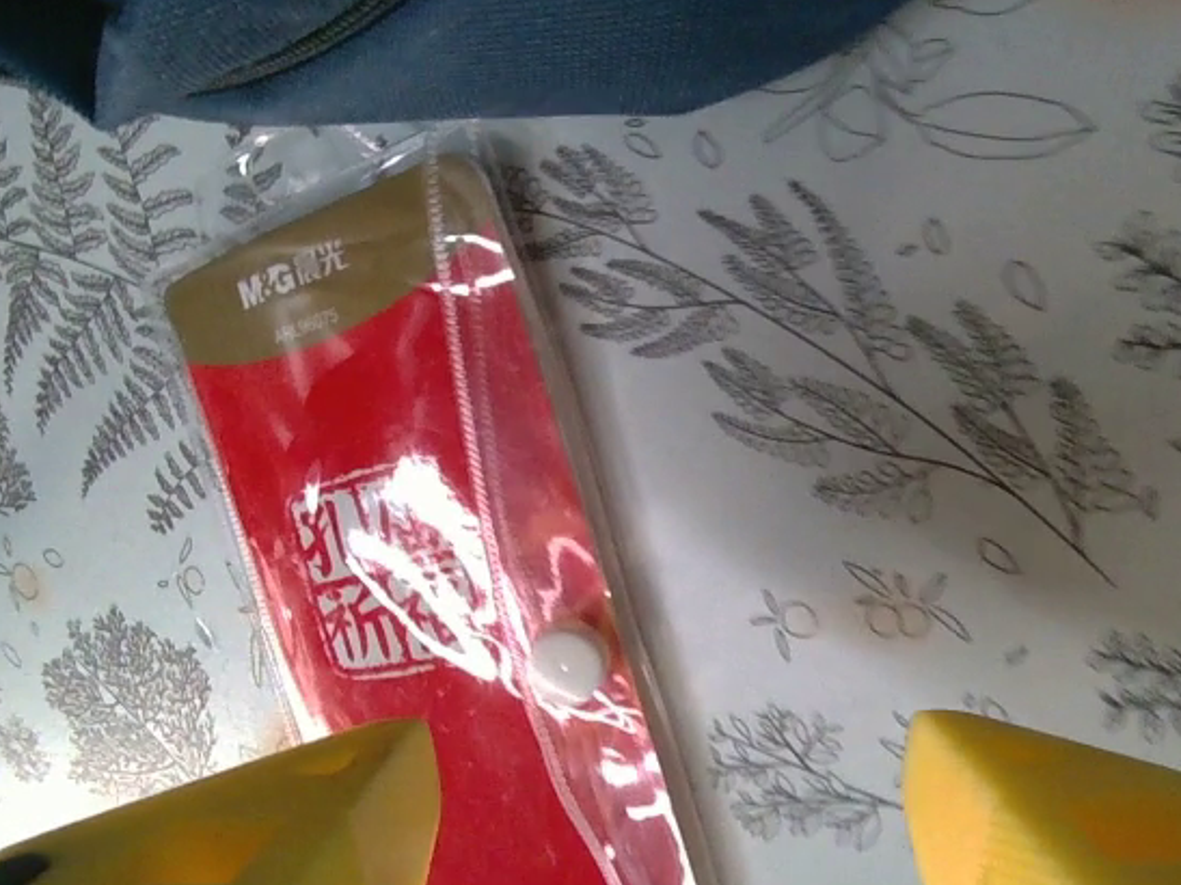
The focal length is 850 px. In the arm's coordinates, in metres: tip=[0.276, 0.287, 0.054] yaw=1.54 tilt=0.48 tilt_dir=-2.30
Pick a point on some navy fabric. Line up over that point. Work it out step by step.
Navy fabric: at (564, 14)
Spot straight below the gripper: (766, 628)
Offset right in the picture ≈ -0.012 m
Offset up in the picture ≈ 0.081 m
Picture right, in the arm's axes = (cos(yaw), sin(yaw)) = (cos(1.54), sin(1.54)) = (0.031, 1.000)
Picture up, in the arm's axes = (-sin(yaw), cos(yaw)) = (-1.000, 0.031)
Move = offset right · picture right + offset up · picture up = -0.012 · (0.031, 1.000) + 0.081 · (-1.000, 0.031) = (-0.081, -0.009) m
New position = tip + move = (0.276, 0.287) + (-0.081, -0.009) = (0.195, 0.278) m
Length of the move = √((-0.081)² + (-0.009)²) = 0.081 m
Lined up before the move (within 0.02 m)? 0.081 ≥ 0.02, so no
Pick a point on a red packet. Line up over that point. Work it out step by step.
Red packet: at (363, 363)
Spot straight below the gripper: (766, 628)
Offset right in the picture ≈ -0.069 m
Offset up in the picture ≈ 0.041 m
Picture right, in the arm's axes = (cos(yaw), sin(yaw)) = (cos(1.54), sin(1.54)) = (0.031, 1.000)
Picture up, in the arm's axes = (-sin(yaw), cos(yaw)) = (-1.000, 0.031)
Move = offset right · picture right + offset up · picture up = -0.069 · (0.031, 1.000) + 0.041 · (-1.000, 0.031) = (-0.043, -0.068) m
New position = tip + move = (0.276, 0.287) + (-0.043, -0.068) = (0.233, 0.219) m
Length of the move = √((-0.043)² + (-0.068)²) = 0.080 m
Lined up before the move (within 0.02 m)? 0.080 ≥ 0.02, so no
